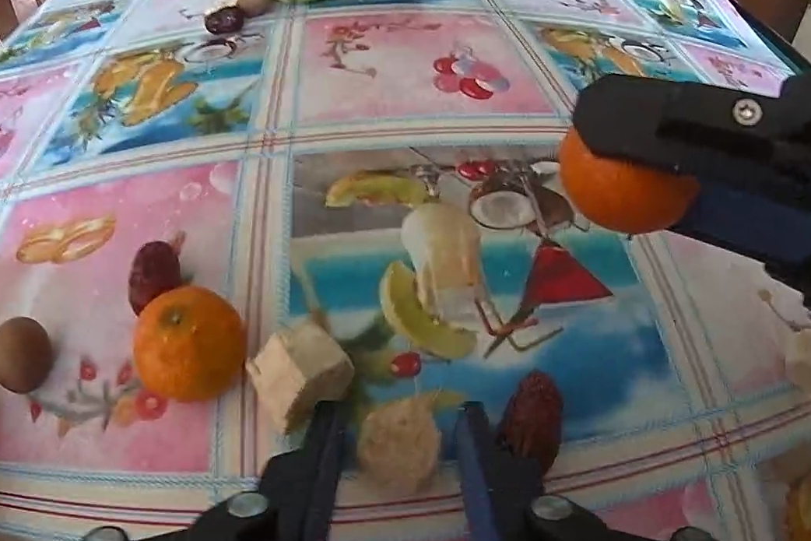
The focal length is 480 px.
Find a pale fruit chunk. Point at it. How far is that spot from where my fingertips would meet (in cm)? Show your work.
Where the fingertips would meet: pixel (395, 422), depth ≈ 13.1 cm
Pale fruit chunk: pixel (397, 443), depth ≈ 10.8 cm
Forward = object depth - fingertip depth = 10.8 - 13.1 = -2.3 cm
Right of the fingertips ≈ 0.1 cm
Down from the fingertips ≈ -0.1 cm
Distance = √(forward² + right² + down²) = √((-2.3)² + 0.1² + (-0.1)²) = 2.3 cm
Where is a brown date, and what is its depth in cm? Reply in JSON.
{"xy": [530, 411], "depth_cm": 11.4}
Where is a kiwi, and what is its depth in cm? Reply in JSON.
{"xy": [19, 352], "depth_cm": 11.4}
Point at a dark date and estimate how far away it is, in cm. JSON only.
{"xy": [155, 270], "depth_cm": 13.4}
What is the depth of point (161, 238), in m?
0.157
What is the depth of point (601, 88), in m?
0.085
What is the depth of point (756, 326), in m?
0.141
